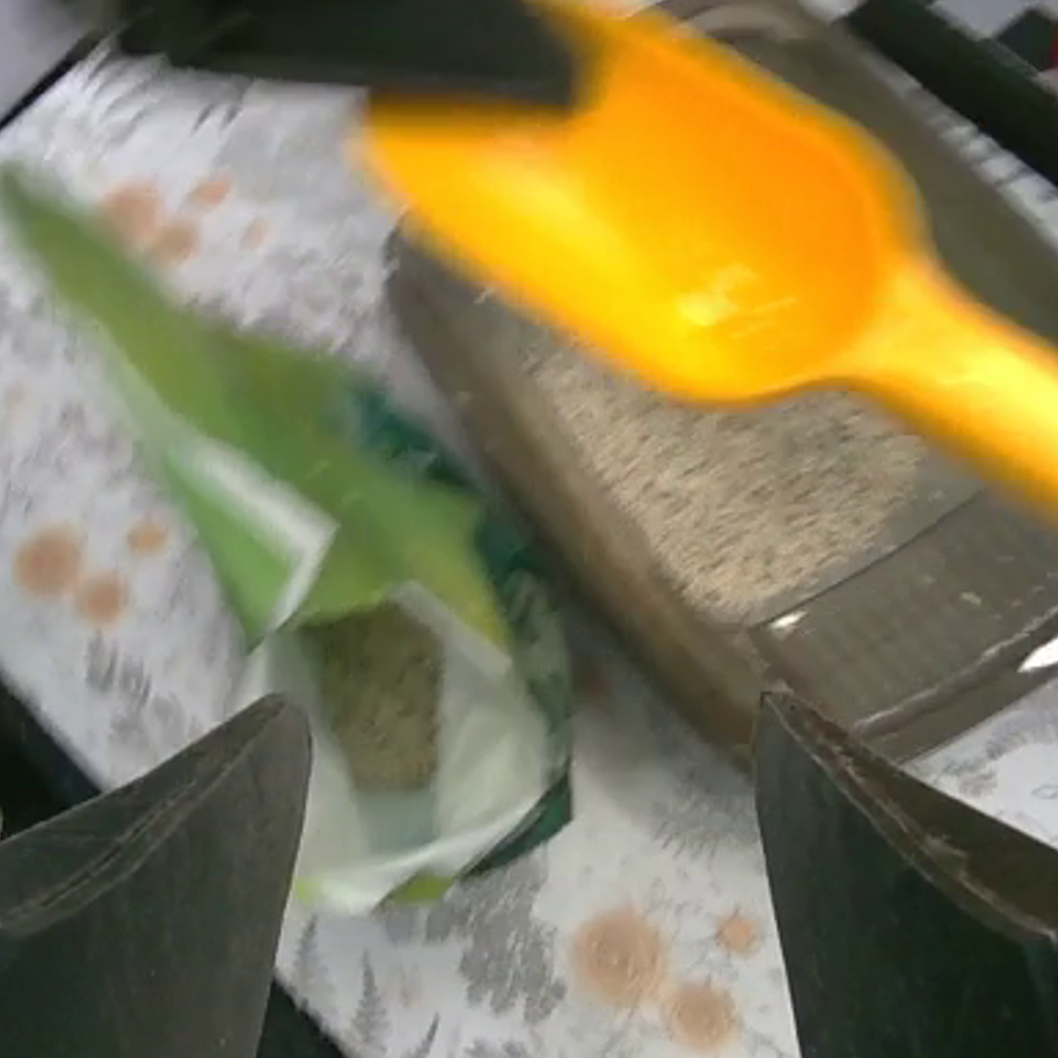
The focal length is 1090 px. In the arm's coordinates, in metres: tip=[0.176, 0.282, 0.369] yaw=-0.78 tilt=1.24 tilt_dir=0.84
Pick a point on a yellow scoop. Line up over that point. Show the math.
Yellow scoop: pixel (695, 221)
Spot straight below the gripper: (654, 909)
Offset right in the image ≈ 0.026 m
Offset up in the image ≈ 0.112 m
Image right, in the arm's axes = (cos(yaw), sin(yaw)) = (cos(-0.78), sin(-0.78)) = (0.711, -0.703)
Image up, in the arm's axes = (-sin(yaw), cos(yaw)) = (0.703, 0.711)
Move = offset right * image right + offset up * image up = 0.026 * (0.711, -0.703) + 0.112 * (0.703, 0.711) = (0.097, 0.061) m
Target = tip + move = (0.176, 0.282) + (0.097, 0.061) = (0.273, 0.343) m
Distance to move = sqrt(0.097^2 + 0.061^2) = 0.115 m
Lined up already (within 0.02 m)? 0.115 >= 0.02, so no
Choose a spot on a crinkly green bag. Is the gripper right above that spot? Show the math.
Crinkly green bag: pixel (298, 500)
Spot straight below the gripper: (654, 909)
Offset right in the image ≈ -0.075 m
Offset up in the image ≈ 0.080 m
Image right, in the arm's axes = (cos(yaw), sin(yaw)) = (cos(-0.78), sin(-0.78)) = (0.711, -0.703)
Image up, in the arm's axes = (-sin(yaw), cos(yaw)) = (0.703, 0.711)
Move = offset right * image right + offset up * image up = -0.075 * (0.711, -0.703) + 0.080 * (0.703, 0.711) = (0.003, 0.110) m
Target = tip + move = (0.176, 0.282) + (0.003, 0.110) = (0.179, 0.392) m
Distance to move = sqrt(0.003^2 + 0.110^2) = 0.110 m
Lined up (within 0.02 m)? 0.110 >= 0.02, so no
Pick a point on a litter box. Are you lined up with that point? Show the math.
Litter box: pixel (794, 546)
Spot straight below the gripper: (654, 909)
Offset right in the image ≈ 0.071 m
Offset up in the image ≈ 0.163 m
Image right, in the arm's axes = (cos(yaw), sin(yaw)) = (cos(-0.78), sin(-0.78)) = (0.711, -0.703)
Image up, in the arm's axes = (-sin(yaw), cos(yaw)) = (0.703, 0.711)
Move = offset right * image right + offset up * image up = 0.071 * (0.711, -0.703) + 0.163 * (0.703, 0.711) = (0.165, 0.066) m
Target = tip + move = (0.176, 0.282) + (0.165, 0.066) = (0.341, 0.348) m
Distance to move = sqrt(0.165^2 + 0.066^2) = 0.178 m
Lined up (within 0.02 m)? 0.178 >= 0.02, so no
